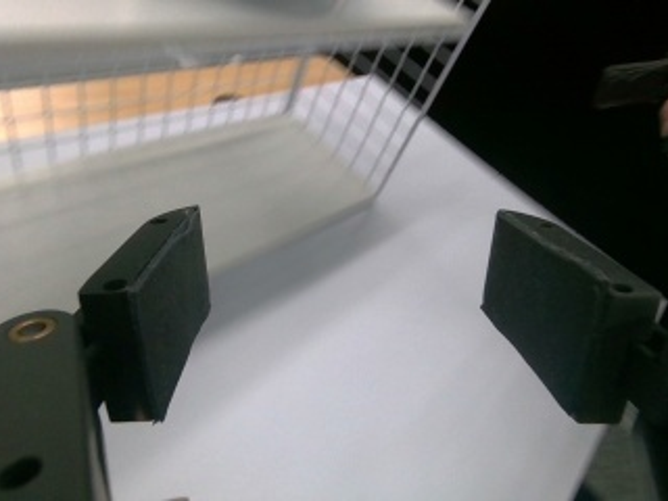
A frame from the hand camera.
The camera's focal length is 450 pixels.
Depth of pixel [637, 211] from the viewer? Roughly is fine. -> Roughly 73 centimeters from the viewpoint.
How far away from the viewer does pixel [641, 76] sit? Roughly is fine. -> 29 centimeters from the camera.
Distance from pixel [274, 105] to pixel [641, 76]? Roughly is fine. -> 37 centimeters or so.
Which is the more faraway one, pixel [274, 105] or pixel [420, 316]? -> Pixel [274, 105] is the more distant one.
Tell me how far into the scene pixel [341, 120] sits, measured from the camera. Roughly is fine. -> Maybe 59 centimeters.
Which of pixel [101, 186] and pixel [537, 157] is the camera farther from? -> Pixel [537, 157] sits farther back.
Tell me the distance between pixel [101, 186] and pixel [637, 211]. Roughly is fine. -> roughly 76 centimeters
